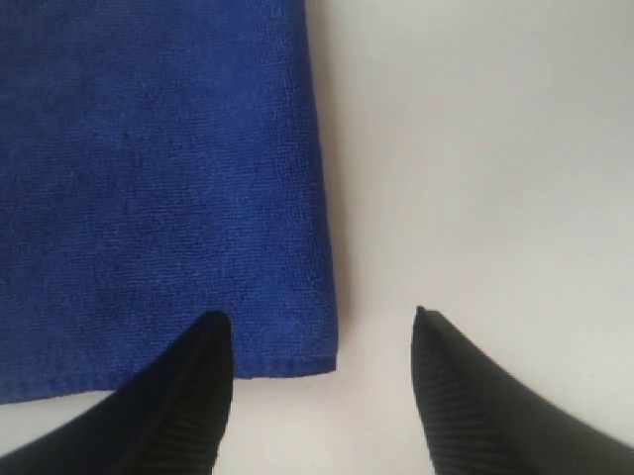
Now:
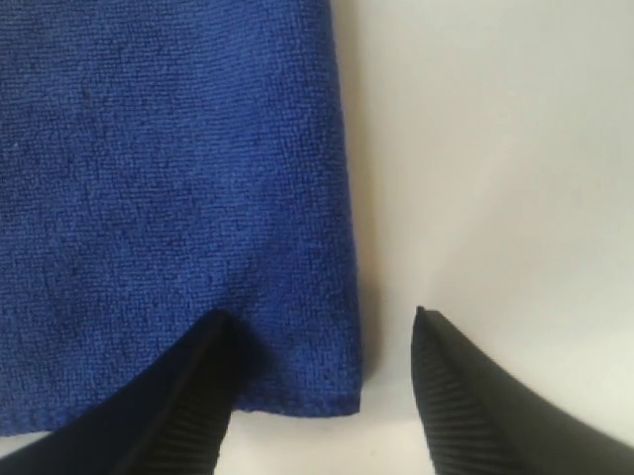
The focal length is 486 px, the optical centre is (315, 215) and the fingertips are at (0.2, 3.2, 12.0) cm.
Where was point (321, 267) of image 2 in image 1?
[307, 261]
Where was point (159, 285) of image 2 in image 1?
[182, 278]
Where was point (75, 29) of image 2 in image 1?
[119, 86]
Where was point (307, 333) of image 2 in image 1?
[298, 311]
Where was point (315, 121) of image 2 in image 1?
[301, 154]
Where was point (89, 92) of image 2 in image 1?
[129, 133]
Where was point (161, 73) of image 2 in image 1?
[184, 119]
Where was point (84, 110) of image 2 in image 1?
[125, 146]
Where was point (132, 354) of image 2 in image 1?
[160, 331]
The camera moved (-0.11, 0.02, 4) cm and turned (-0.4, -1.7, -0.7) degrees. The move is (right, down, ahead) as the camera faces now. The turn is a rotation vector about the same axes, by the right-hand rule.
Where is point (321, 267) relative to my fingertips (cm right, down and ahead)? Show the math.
Same point in image 1: (307, 261)
Lens distortion: small
With the camera's turn undone = (307, 261) rotated by (0.4, 1.7, 0.7) degrees = (321, 258)
Disparity in y = 258 - 267 = -9 px, too small to triangulate
Depth ≈ 11.1 cm
Right of the camera = (x - centre x) × depth / focal length = (321 - 315) × 11.1 / 486 = 0.1 cm
Down from the camera = (y - centre y) × depth / focal length = (267 - 215) × 11.1 / 486 = 1.2 cm
From the fingertips = (right, down, depth) - fingertips = (0.1, 1.2, 11.1) - (0.2, 3.2, 12.0) = (-0.1, -2.0, -0.9) cm
Between the fingers? no
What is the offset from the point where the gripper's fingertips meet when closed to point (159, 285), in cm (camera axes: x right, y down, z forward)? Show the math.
Same point in image 1: (182, 278)
Lens distortion: small
With the camera's turn undone = (182, 278) rotated by (0.4, 1.7, 0.7) degrees = (197, 273)
Disparity in x = 197 - 159 = 38 px
Pixels from centre = 197 - 315 = -118 px
Depth = (focal length × move right - pixels from centre × move ahead) / disparity = (486 × (-0.11) - (-118) × 4) / 38 = (-53.46 - (-472)) / 38 = 418.54 / 38 = 11.0 cm
Right of the camera = (x - centre x) × depth / focal length = (159 - 315) × 11.0 / 486 = -3.5 cm
Down from the camera = (y - centre y) × depth / focal length = (285 - 215) × 11.0 / 486 = 1.6 cm
From the fingertips = (right, down, depth) - fingertips = (-3.5, 1.6, 11.0) - (0.2, 3.2, 12.0) = (-3.7, -1.6, -1.0) cm
Between the fingers? no
